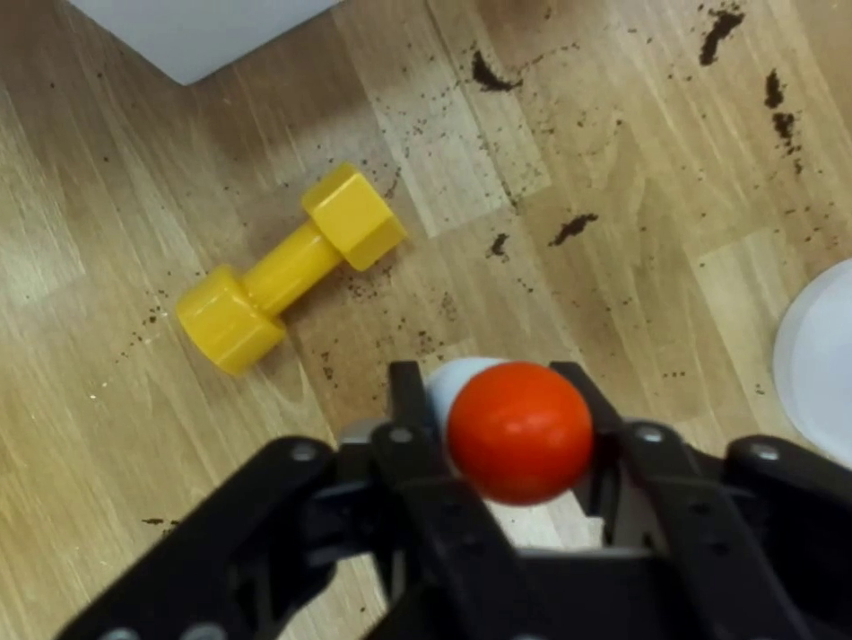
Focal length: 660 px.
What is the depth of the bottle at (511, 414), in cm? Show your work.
Real size: about 3.2 cm
Endpoints: (496, 358), (537, 504)
Size in the image = sqrt((537 - 496)^2 + (504 - 358)^2) = 152 px
Depth = focal length * real size / size in the image = 660 * 3.2 / 152 = 13.9 cm
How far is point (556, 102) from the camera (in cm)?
20.0
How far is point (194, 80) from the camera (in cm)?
20.7
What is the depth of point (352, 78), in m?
0.206
